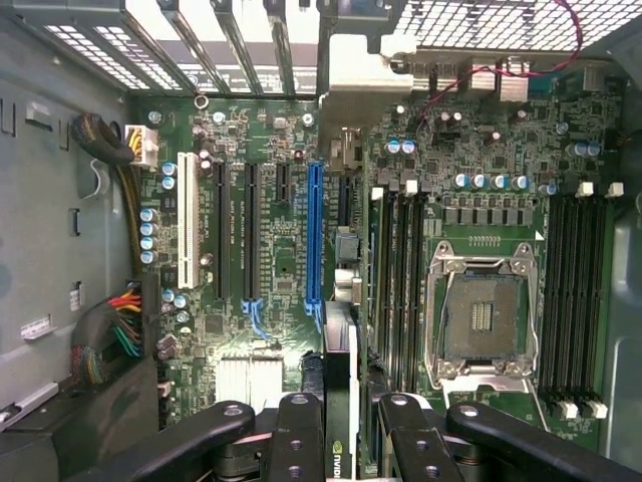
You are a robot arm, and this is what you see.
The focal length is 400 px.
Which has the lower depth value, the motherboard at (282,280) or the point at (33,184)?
the point at (33,184)
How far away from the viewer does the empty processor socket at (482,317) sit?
27 cm
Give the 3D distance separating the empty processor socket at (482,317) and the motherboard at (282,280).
14 cm
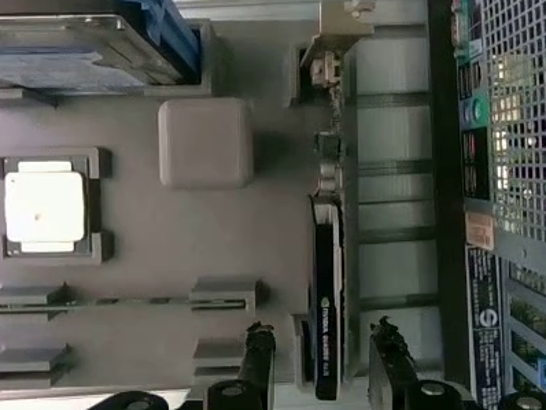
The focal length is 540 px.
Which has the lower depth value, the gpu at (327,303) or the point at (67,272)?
the gpu at (327,303)
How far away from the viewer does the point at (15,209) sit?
30 cm
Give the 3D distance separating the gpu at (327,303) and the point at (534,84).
13 cm
